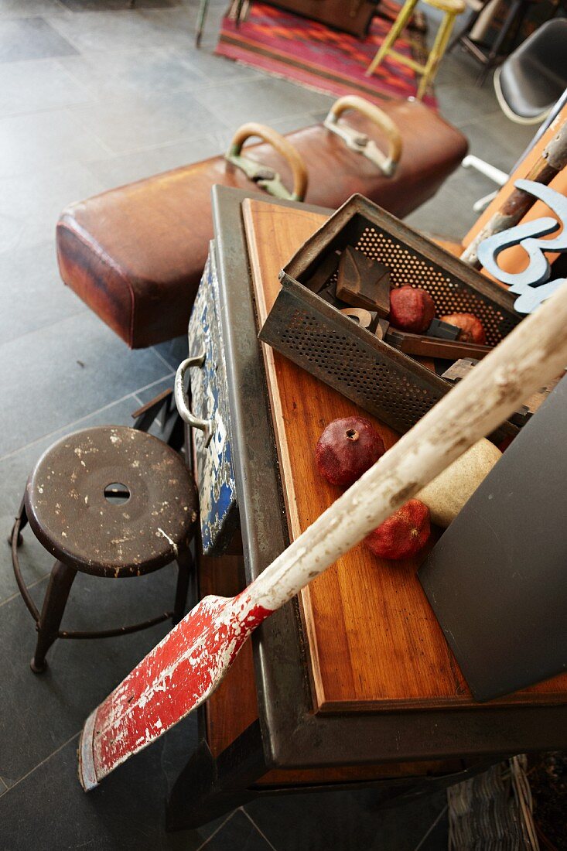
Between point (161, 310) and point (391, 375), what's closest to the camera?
point (391, 375)
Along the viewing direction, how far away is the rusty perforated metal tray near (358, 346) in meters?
1.42
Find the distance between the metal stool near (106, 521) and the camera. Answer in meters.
1.61
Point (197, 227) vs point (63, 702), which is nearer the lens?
point (63, 702)
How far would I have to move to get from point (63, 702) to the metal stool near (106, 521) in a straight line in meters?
0.46
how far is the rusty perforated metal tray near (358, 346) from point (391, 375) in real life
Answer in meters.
0.07
